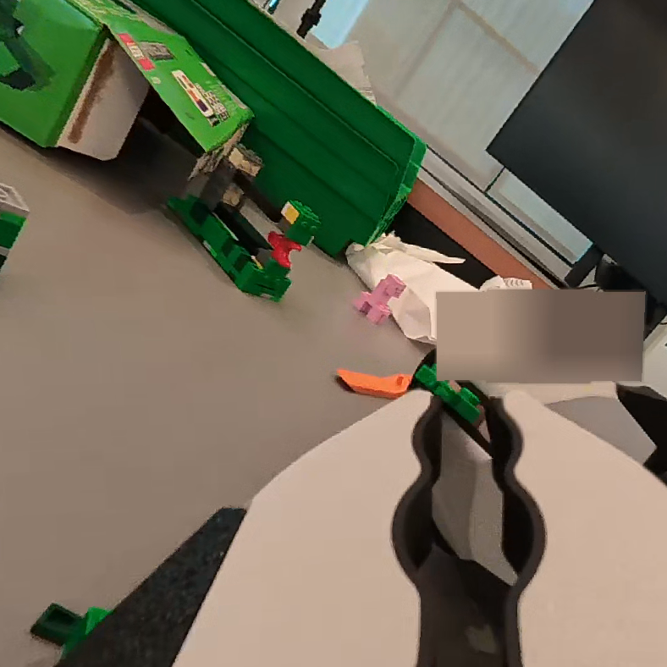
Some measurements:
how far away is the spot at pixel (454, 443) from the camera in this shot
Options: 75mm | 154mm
154mm
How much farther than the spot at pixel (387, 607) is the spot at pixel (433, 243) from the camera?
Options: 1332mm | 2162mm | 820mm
820mm
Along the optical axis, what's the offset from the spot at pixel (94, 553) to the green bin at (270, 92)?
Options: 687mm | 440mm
440mm
